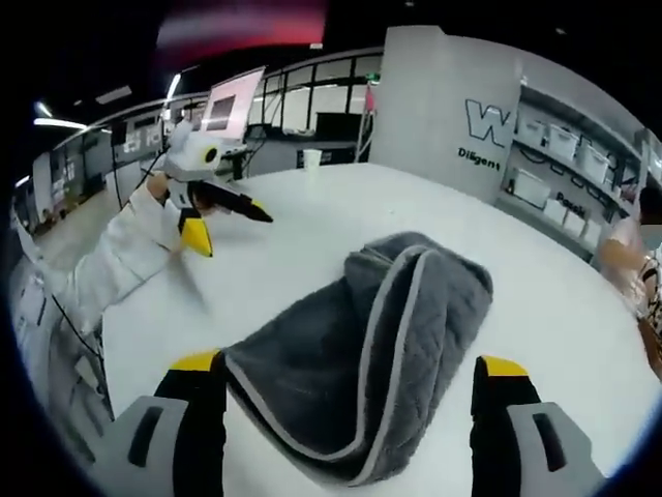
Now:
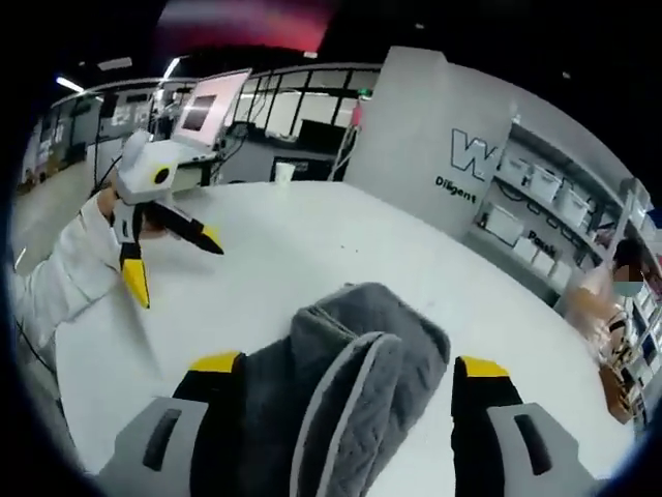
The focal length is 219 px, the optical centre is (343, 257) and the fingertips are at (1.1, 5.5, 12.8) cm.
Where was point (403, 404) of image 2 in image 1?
[456, 324]
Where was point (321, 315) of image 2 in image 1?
[370, 253]
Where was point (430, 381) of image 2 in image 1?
[477, 307]
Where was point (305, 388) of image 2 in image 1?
[364, 311]
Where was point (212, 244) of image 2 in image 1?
[261, 213]
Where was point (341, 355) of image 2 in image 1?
[395, 264]
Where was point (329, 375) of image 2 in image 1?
[386, 282]
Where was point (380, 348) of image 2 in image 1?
[428, 258]
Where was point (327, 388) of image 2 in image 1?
[387, 292]
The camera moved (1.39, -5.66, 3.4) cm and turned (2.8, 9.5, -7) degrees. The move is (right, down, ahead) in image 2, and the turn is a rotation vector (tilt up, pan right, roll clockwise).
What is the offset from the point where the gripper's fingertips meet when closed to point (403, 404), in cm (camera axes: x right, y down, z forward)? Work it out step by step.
Match in image 1: (456, 324)
Lens distortion: too large to triangulate
Depth by eye ~ 17.5 cm
Right of the camera ~ 5.9 cm
Down from the camera ~ 14.5 cm
From the fingertips = (right, down, depth) - fingertips = (5.9, 14.5, 17.5) - (1.1, 5.5, 12.8) = (4.8, 9.0, 4.7) cm
Between the fingers? no
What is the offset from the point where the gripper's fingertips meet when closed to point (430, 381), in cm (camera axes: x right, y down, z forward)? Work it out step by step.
Match in image 1: (477, 307)
Lens distortion: too large to triangulate
Depth by eye ~ 21.6 cm
Right of the camera ~ 10.4 cm
Down from the camera ~ 14.8 cm
From the fingertips = (right, down, depth) - fingertips = (10.4, 14.8, 21.6) - (1.1, 5.5, 12.8) = (9.3, 9.3, 8.8) cm
Between the fingers? no
